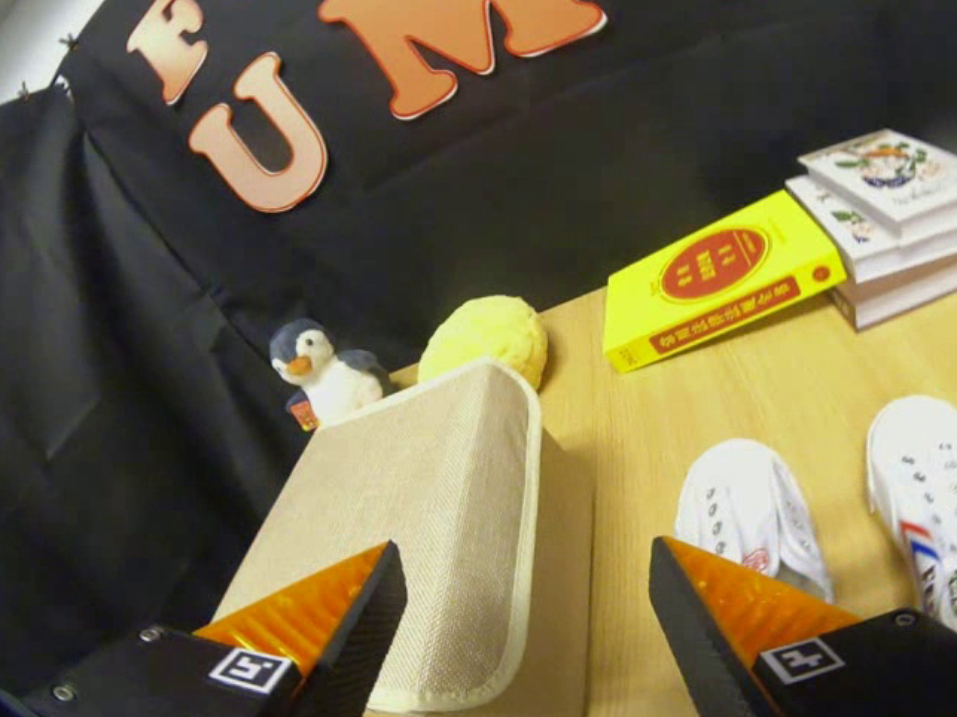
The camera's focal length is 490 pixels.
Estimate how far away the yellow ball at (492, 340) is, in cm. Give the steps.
Physical span ≈ 13.1 cm
Edges: (432, 337), (547, 343)
Span in the image = √((547 - 432)² + (343 - 337)²) = 115 px
Distance from the camera = focal length · physical span / span in the image = 490 · 13.1 / 115 = 55.8 cm
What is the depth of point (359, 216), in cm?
82.4
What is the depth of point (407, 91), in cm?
65.8
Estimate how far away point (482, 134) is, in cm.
69.3
